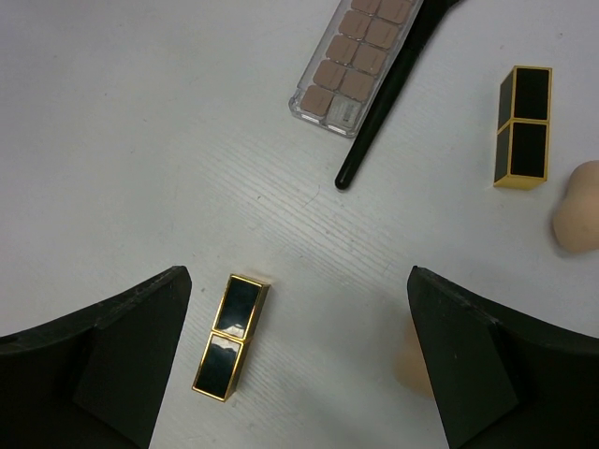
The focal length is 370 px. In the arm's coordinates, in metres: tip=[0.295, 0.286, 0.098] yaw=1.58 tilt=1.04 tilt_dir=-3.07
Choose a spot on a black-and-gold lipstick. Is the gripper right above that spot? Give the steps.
Black-and-gold lipstick: pixel (231, 337)
Going straight down, the gripper lands at: (314, 280)
Offset right in the image ≈ -0.049 m
Offset up in the image ≈ -0.034 m
Image right, in the arm's axes = (cos(yaw), sin(yaw)) = (cos(1.58), sin(1.58)) = (-0.009, 1.000)
Image up, in the arm's axes = (-sin(yaw), cos(yaw)) = (-1.000, -0.009)
Move = offset right · image right + offset up · image up = -0.049 · (-0.009, 1.000) + (-0.034) · (-1.000, -0.009) = (0.034, -0.049) m
Target = tip + move = (0.295, 0.286) + (0.034, -0.049) = (0.329, 0.237) m
Length of the move = √(0.034² + (-0.049)²) = 0.060 m
Lined up (within 0.02 m)? 0.060 ≥ 0.02, so no
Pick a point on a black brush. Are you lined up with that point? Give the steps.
Black brush: pixel (382, 103)
Going straight down, the gripper lands at: (314, 280)
Offset right in the image ≈ 0.048 m
Offset up in the image ≈ 0.119 m
Image right, in the arm's axes = (cos(yaw), sin(yaw)) = (cos(1.58), sin(1.58)) = (-0.009, 1.000)
Image up, in the arm's axes = (-sin(yaw), cos(yaw)) = (-1.000, -0.009)
Move = offset right · image right + offset up · image up = 0.048 · (-0.009, 1.000) + 0.119 · (-1.000, -0.009) = (-0.119, 0.047) m
Target = tip + move = (0.295, 0.286) + (-0.119, 0.047) = (0.176, 0.333) m
Length of the move = √((-0.119)² + 0.047²) = 0.128 m
Lined up (within 0.02 m)? 0.128 ≥ 0.02, so no
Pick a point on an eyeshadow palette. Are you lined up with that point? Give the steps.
Eyeshadow palette: pixel (351, 61)
Going straight down, the gripper lands at: (314, 280)
Offset right in the image ≈ 0.028 m
Offset up in the image ≈ 0.151 m
Image right, in the arm's axes = (cos(yaw), sin(yaw)) = (cos(1.58), sin(1.58)) = (-0.009, 1.000)
Image up, in the arm's axes = (-sin(yaw), cos(yaw)) = (-1.000, -0.009)
Move = offset right · image right + offset up · image up = 0.028 · (-0.009, 1.000) + 0.151 · (-1.000, -0.009) = (-0.151, 0.027) m
Target = tip + move = (0.295, 0.286) + (-0.151, 0.027) = (0.144, 0.313) m
Length of the move = √((-0.151)² + 0.027²) = 0.153 m
Lined up (within 0.02 m)? 0.153 ≥ 0.02, so no
